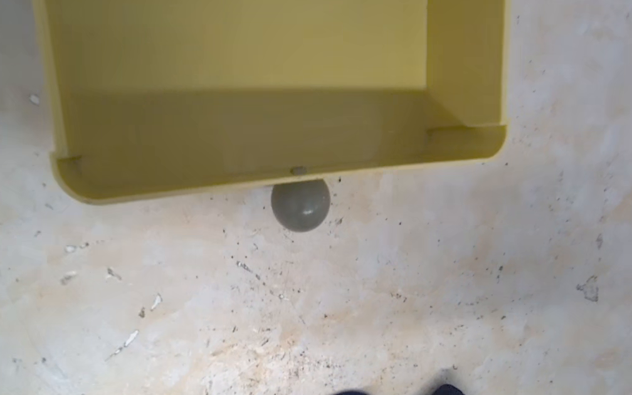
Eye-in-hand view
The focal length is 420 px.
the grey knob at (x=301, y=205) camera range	0.195 metres
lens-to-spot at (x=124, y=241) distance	0.199 metres
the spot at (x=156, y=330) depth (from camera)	0.210 metres
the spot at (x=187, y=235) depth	0.213 metres
